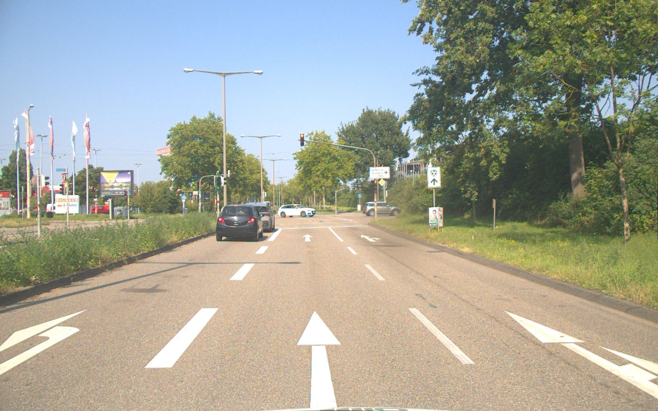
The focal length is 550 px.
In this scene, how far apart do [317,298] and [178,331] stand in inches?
111

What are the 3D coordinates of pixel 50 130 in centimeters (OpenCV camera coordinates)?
(-3388, -816, 6611)

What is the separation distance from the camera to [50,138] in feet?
217

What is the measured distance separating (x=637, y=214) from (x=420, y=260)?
820 cm

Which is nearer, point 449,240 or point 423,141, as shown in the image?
point 449,240

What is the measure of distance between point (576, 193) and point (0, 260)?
881 inches

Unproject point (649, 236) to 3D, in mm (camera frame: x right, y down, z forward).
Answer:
(9803, 1010, 17220)

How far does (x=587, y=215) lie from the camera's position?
2235cm

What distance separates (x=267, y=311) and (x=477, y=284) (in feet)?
15.3

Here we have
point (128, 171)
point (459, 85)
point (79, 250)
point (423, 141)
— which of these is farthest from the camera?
point (128, 171)

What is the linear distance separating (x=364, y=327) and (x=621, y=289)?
440 centimetres

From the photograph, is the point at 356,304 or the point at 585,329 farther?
the point at 356,304

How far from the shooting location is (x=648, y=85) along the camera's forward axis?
14576 mm

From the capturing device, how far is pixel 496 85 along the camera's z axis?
24799 mm

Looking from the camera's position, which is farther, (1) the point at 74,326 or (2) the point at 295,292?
(2) the point at 295,292

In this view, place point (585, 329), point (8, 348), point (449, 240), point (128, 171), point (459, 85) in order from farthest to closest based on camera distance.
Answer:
1. point (128, 171)
2. point (459, 85)
3. point (449, 240)
4. point (585, 329)
5. point (8, 348)

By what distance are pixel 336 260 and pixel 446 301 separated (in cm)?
682

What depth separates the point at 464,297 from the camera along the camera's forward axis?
369 inches

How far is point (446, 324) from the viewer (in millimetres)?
7231

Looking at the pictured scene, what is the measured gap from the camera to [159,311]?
7953mm

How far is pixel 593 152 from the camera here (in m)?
28.8

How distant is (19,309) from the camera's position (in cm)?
813

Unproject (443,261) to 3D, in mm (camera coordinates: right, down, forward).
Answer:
(3011, 1552, 15288)
